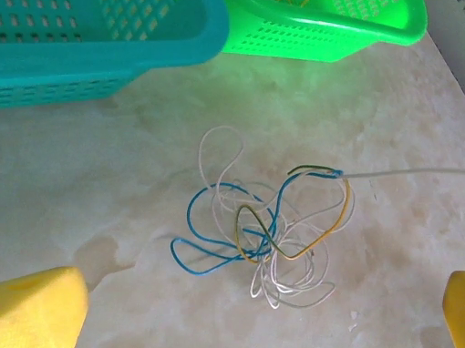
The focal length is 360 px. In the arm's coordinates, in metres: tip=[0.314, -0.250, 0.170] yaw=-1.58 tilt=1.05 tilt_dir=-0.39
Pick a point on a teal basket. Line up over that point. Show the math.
Teal basket: at (80, 13)
Going straight down, the gripper lands at: (120, 317)
Error right in the picture: about -0.068 m
Error up in the picture: about 0.198 m
Picture right, in the arm's axes = (cos(yaw), sin(yaw)) = (cos(-1.58), sin(-1.58)) = (-0.009, -1.000)
Picture up, in the arm's axes = (-sin(yaw), cos(yaw)) = (1.000, -0.009)
Move = error right * picture right + error up * picture up = -0.068 * (-0.009, -1.000) + 0.198 * (1.000, -0.009) = (0.199, 0.066) m
New position = tip + move = (0.314, -0.250) + (0.199, 0.066) = (0.513, -0.184) m
Distance to move = sqrt(0.199^2 + 0.066^2) = 0.210 m
Lined up before the move (within 0.02 m)? 0.210 >= 0.02, so no
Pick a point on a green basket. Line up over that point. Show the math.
Green basket: at (366, 1)
Going straight down, the gripper lands at: (120, 317)
Error right in the picture: about 0.191 m
Error up in the picture: about 0.327 m
Picture right, in the arm's axes = (cos(yaw), sin(yaw)) = (cos(-1.58), sin(-1.58)) = (-0.009, -1.000)
Picture up, in the arm's axes = (-sin(yaw), cos(yaw)) = (1.000, -0.009)
Move = error right * picture right + error up * picture up = 0.191 * (-0.009, -1.000) + 0.327 * (1.000, -0.009) = (0.325, -0.194) m
New position = tip + move = (0.314, -0.250) + (0.325, -0.194) = (0.639, -0.444) m
Distance to move = sqrt(0.325^2 + (-0.194)^2) = 0.378 m
Lined up before the move (within 0.02 m)? 0.378 >= 0.02, so no
